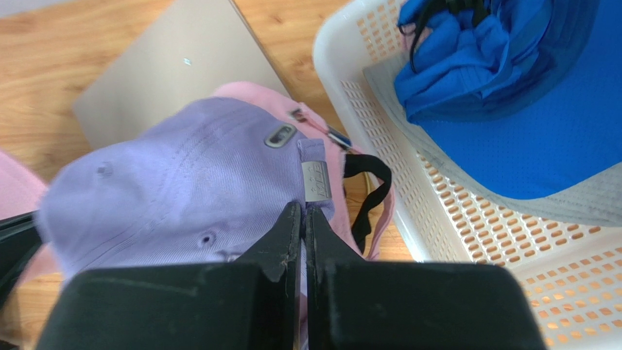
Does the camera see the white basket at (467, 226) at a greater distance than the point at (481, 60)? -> yes
